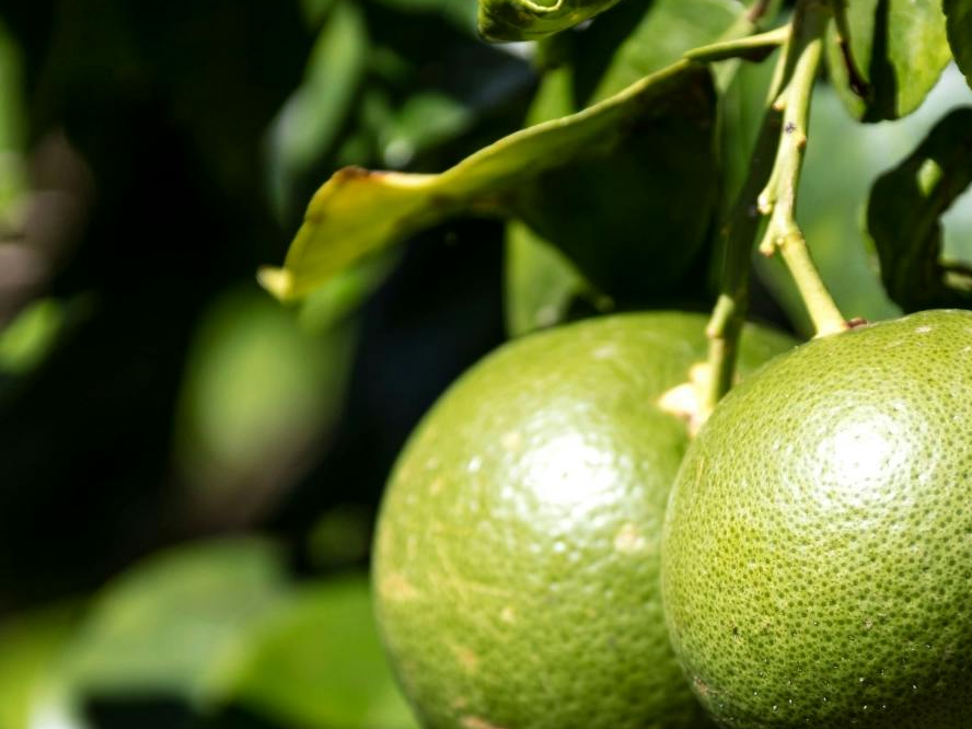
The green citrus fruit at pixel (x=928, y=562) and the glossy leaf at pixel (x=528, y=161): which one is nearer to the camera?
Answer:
green citrus fruit
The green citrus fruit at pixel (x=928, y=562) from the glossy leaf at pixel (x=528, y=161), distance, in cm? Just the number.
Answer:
13.0
